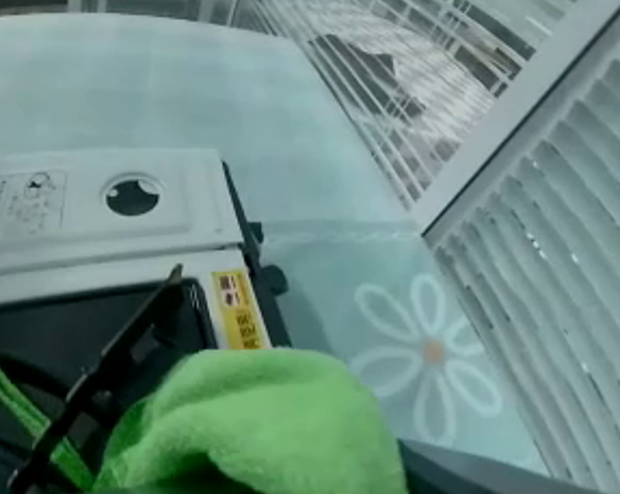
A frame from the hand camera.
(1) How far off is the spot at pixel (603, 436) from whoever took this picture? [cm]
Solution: 18 cm
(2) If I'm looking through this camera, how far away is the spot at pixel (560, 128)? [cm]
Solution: 22 cm
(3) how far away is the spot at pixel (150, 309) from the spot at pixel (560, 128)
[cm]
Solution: 32 cm
